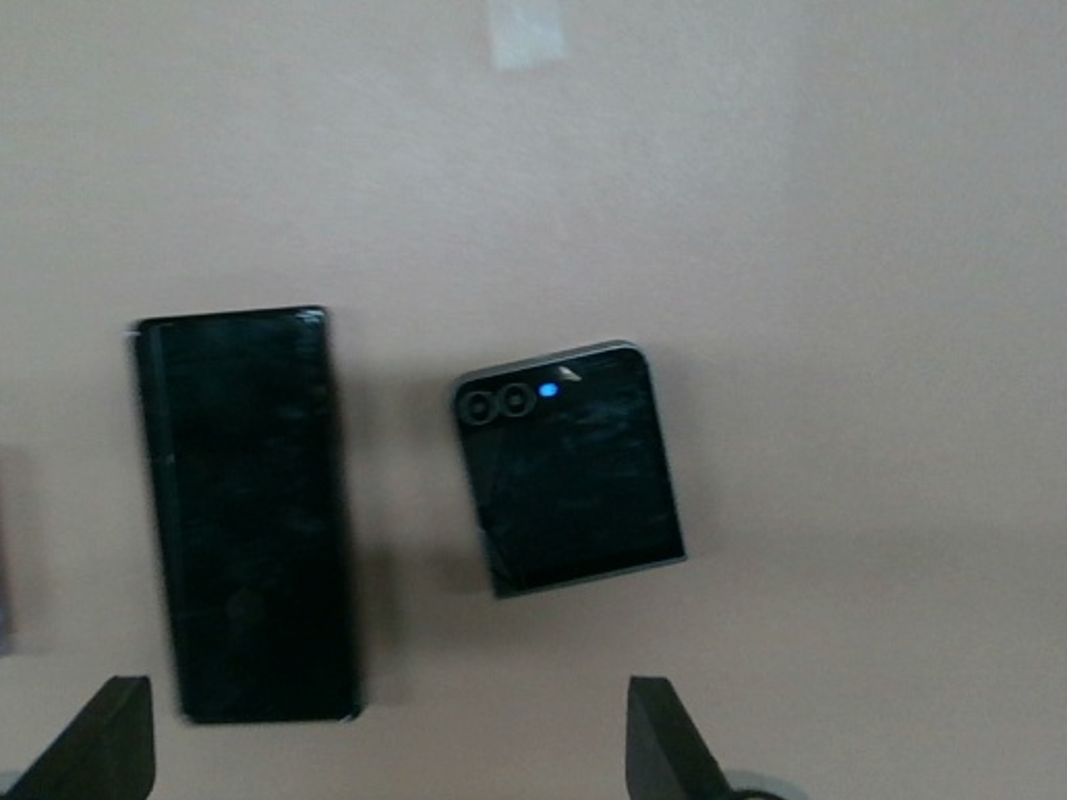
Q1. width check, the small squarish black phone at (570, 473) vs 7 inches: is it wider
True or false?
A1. False

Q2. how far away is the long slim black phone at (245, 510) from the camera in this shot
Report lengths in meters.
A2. 0.295 meters

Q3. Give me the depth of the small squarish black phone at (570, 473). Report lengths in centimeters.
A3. 28.7 centimeters

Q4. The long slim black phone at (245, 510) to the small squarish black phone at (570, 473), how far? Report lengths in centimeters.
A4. 11.9 centimeters

